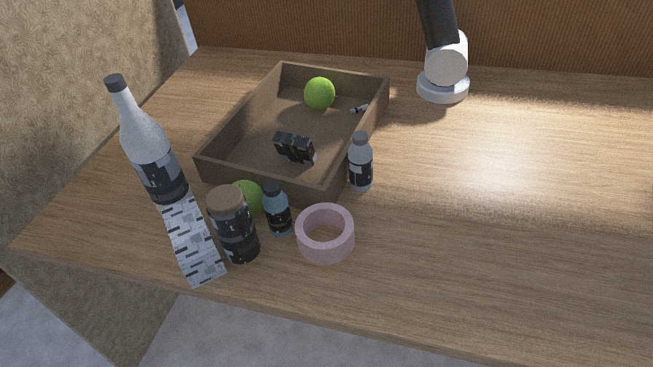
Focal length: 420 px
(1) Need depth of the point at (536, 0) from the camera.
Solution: 999 millimetres
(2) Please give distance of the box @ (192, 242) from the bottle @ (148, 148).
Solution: 181 millimetres
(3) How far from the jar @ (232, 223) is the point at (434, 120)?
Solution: 569 millimetres
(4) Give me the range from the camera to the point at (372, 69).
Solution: 1181 millimetres
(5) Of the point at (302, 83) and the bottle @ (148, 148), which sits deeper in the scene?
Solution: the point at (302, 83)
